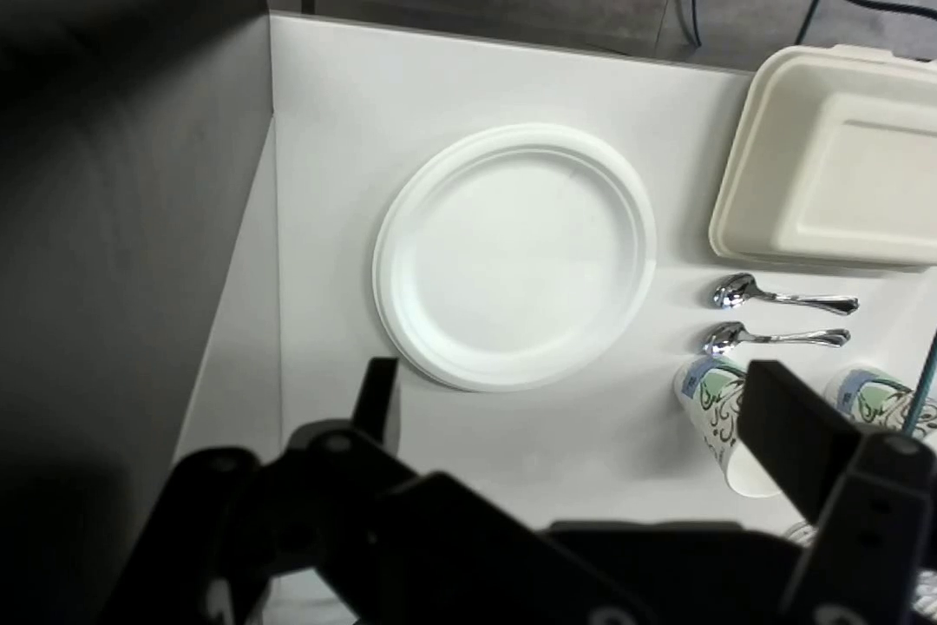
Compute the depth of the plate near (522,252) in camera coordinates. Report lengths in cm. About 49.4 cm.
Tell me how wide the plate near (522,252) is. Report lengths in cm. About 22.2 cm.
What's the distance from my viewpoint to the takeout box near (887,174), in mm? About 445 mm.
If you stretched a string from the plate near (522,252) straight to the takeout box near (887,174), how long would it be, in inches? About 10.2 in.
